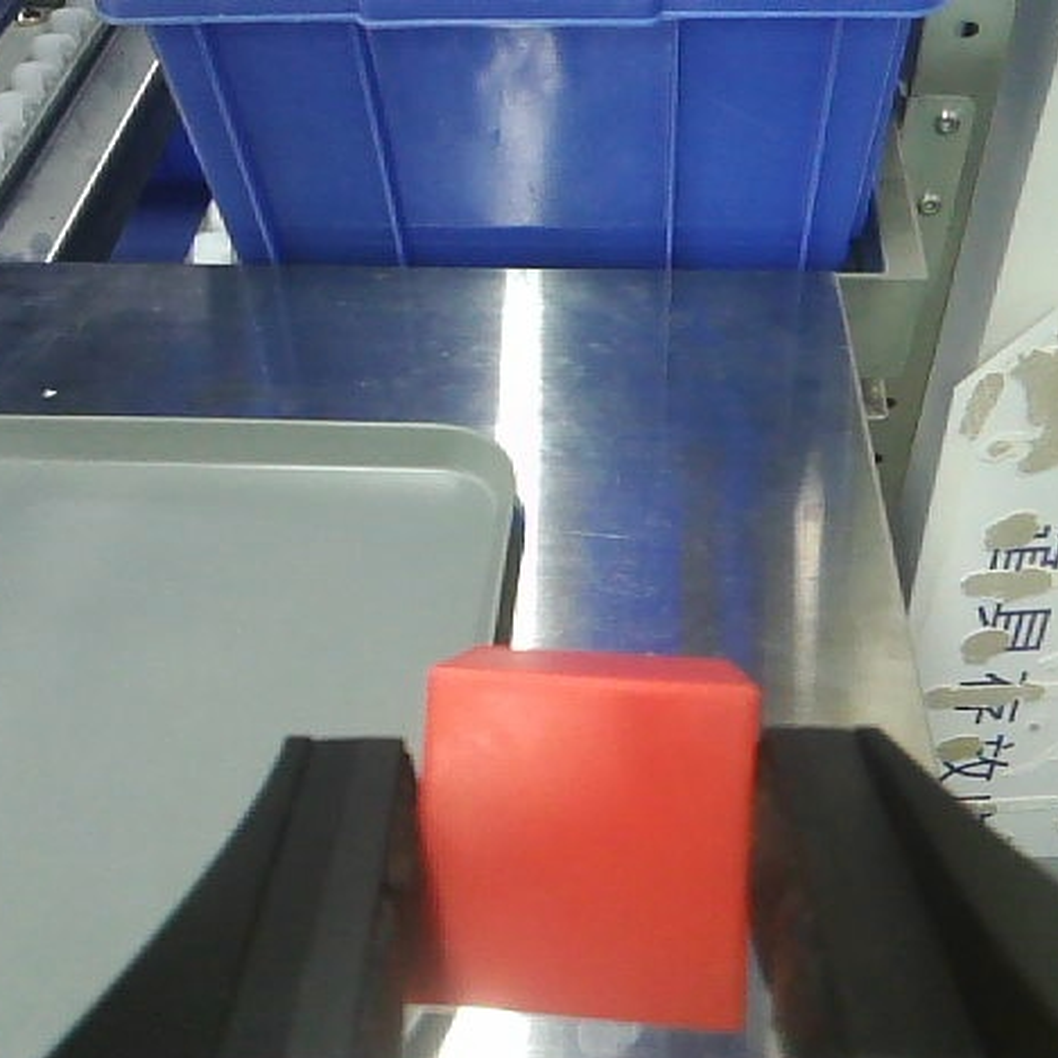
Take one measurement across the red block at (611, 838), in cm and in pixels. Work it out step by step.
Real span ≈ 3.2 cm
Edges: (418, 827), (752, 847)
Apparent span = √((752 − 418)² + (847 − 827)²) = 335 px
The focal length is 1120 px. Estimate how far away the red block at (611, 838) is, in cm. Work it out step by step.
Distance = focal length × real span / apparent span = 1120 × 3.2 / 335 = 10.7 cm
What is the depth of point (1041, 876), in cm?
8.4
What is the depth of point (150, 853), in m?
0.320
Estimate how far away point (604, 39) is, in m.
0.479
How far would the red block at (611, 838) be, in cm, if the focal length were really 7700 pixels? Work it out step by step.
Distance = focal length × real span / apparent span = 7700 × 3.2 / 335 = 73.6 cm
